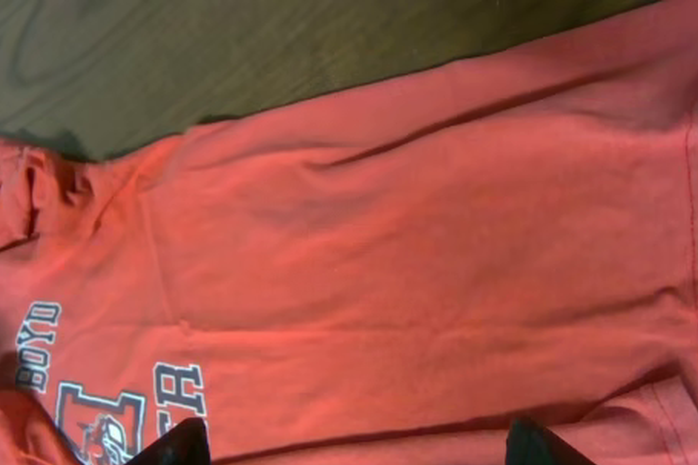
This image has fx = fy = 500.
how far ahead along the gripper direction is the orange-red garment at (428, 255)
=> 7 in
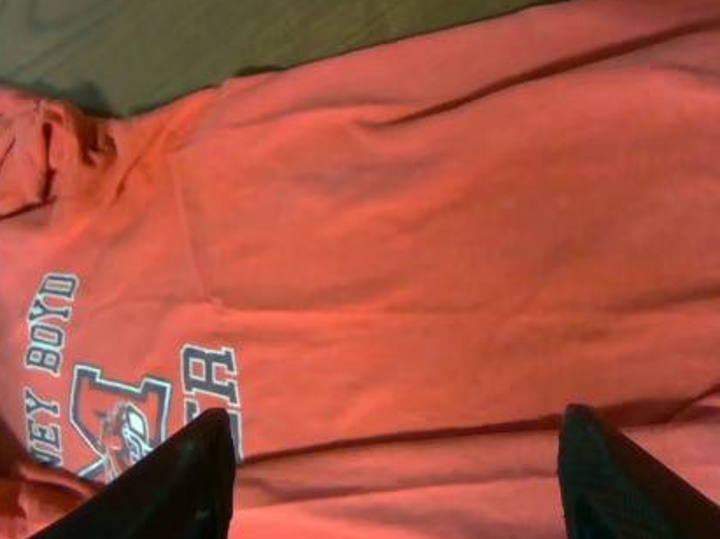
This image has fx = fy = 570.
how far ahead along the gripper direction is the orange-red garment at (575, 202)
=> 7 in
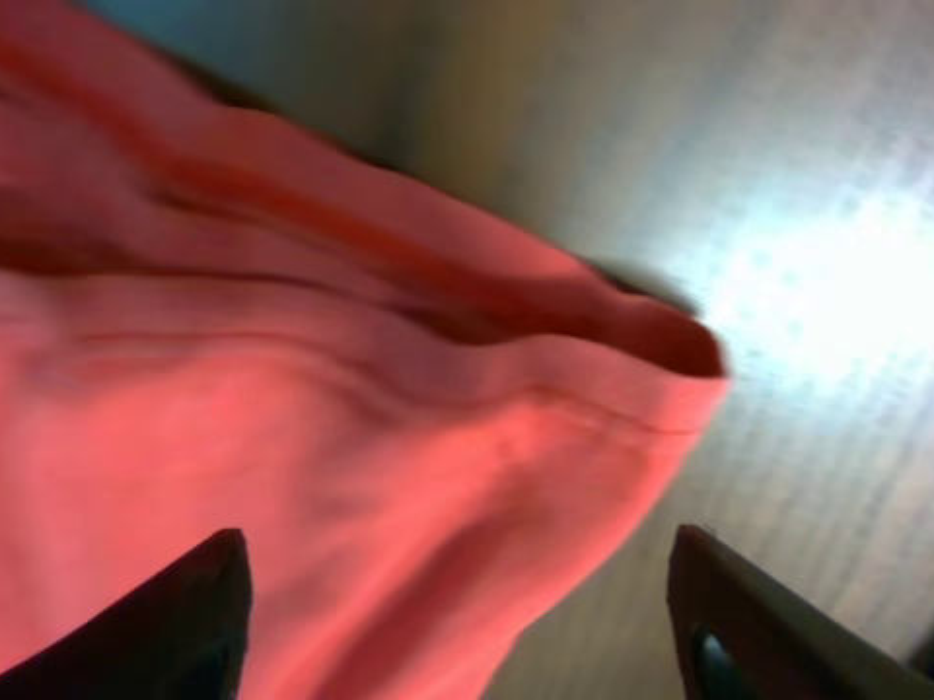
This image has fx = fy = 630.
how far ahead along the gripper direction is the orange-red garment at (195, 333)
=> 2 in
